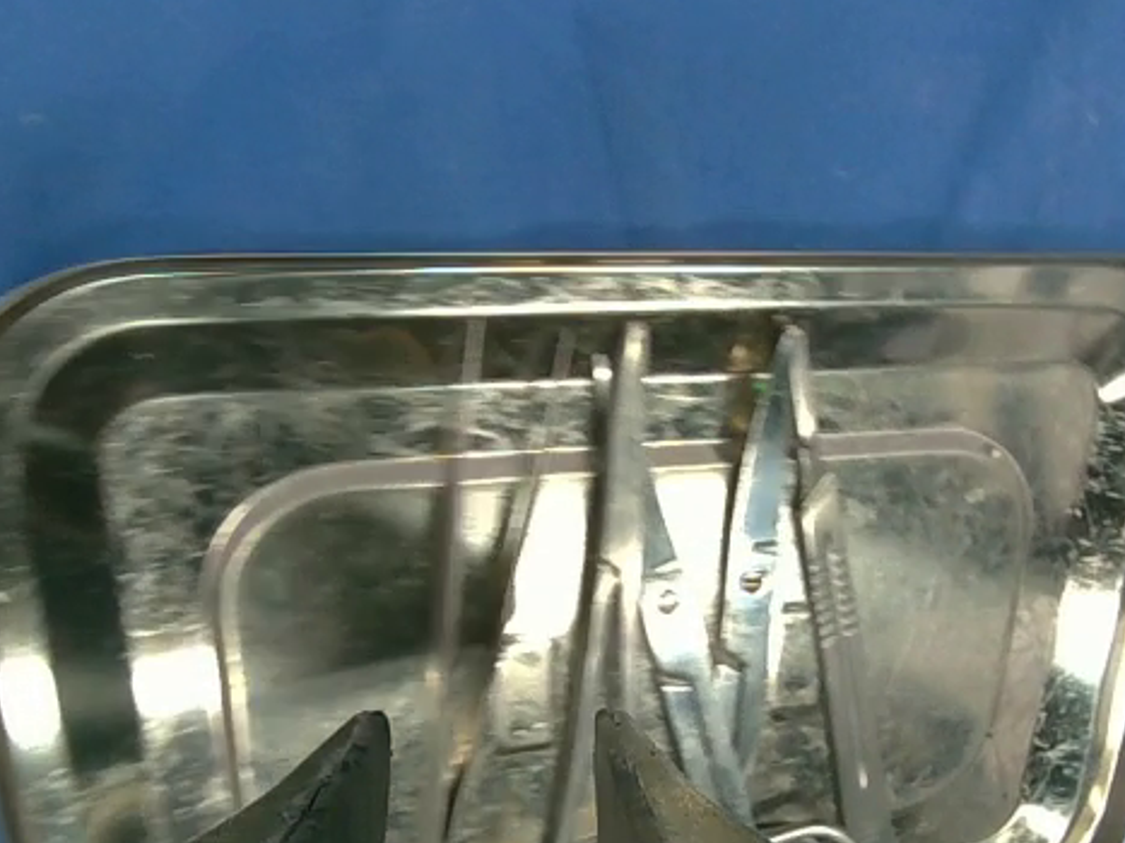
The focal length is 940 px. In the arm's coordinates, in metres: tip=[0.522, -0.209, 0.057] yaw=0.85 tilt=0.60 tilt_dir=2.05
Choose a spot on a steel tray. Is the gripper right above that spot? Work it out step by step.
Steel tray: pixel (189, 470)
Going straight down, the gripper lands at: (458, 646)
Gap right in the image ≈ -0.045 m
Gap up in the image ≈ 0.036 m
Image right, in the arm's axes = (cos(yaw), sin(yaw)) = (cos(0.85), sin(0.85)) = (0.660, 0.751)
Image up, in the arm's axes = (-sin(yaw), cos(yaw)) = (-0.751, 0.660)
Move = gap right × image right + gap up × image up = -0.045 × (0.660, 0.751) + 0.036 × (-0.751, 0.660) = (-0.057, -0.010) m
Goal = tip + move = (0.522, -0.209) + (-0.057, -0.010) = (0.465, -0.219) m
Length of the move = √((-0.057)² + (-0.010)²) = 0.058 m
Lined up (within 0.02 m)? 0.058 ≥ 0.02, so no
